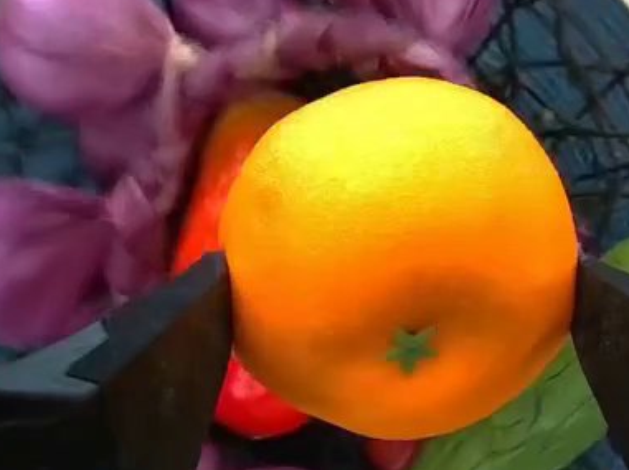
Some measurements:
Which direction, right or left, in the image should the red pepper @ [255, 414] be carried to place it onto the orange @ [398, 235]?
right
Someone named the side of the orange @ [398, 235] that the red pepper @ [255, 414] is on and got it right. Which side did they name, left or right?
left
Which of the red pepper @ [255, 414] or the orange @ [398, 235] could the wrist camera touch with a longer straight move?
the red pepper
